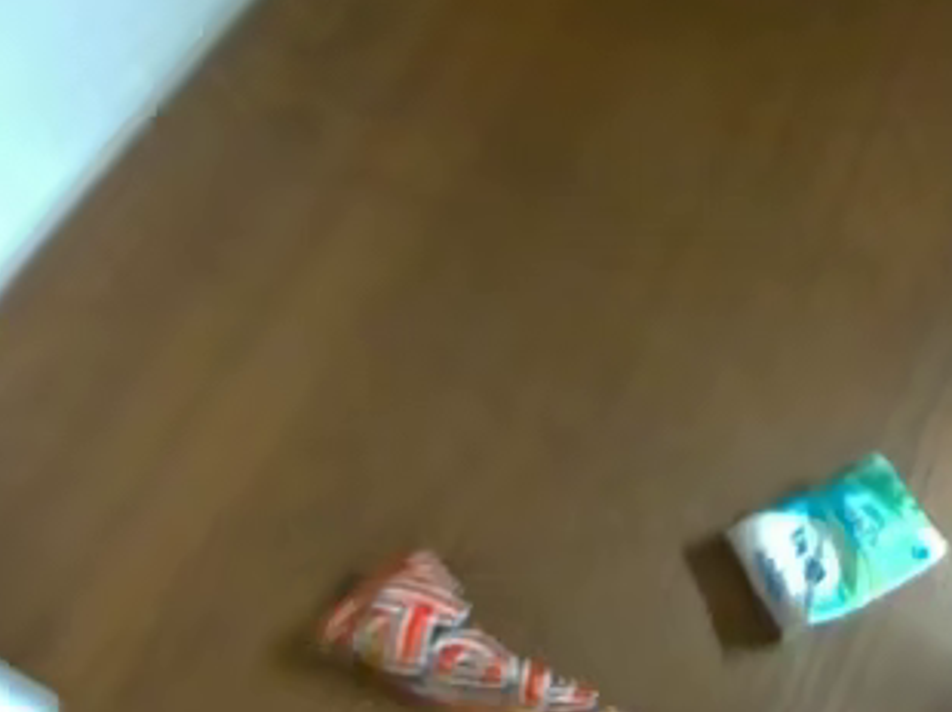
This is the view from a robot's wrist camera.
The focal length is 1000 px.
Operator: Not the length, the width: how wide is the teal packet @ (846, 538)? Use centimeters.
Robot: 5.6cm
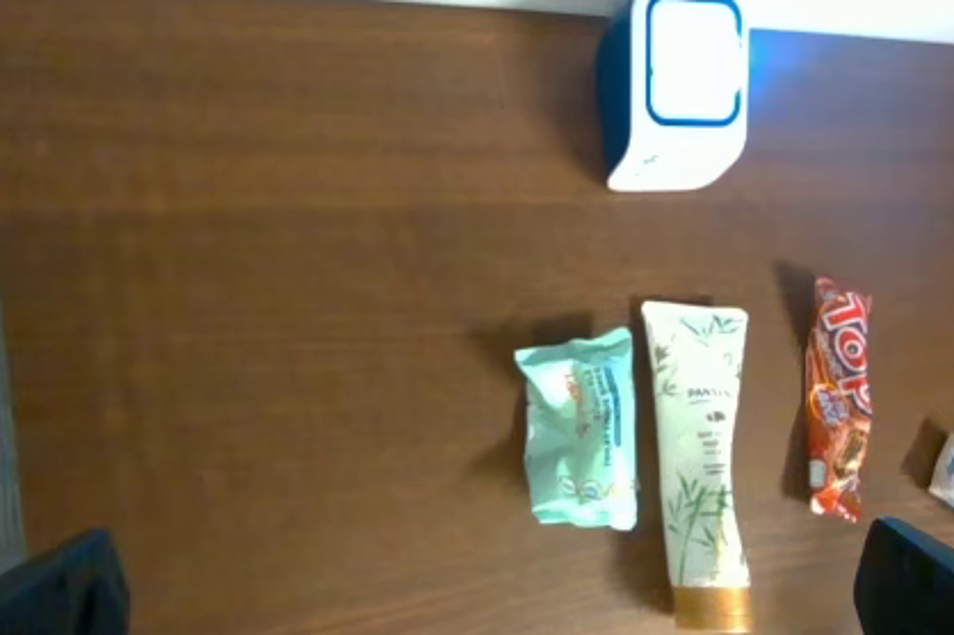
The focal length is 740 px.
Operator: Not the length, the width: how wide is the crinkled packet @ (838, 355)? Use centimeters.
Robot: 4.3cm
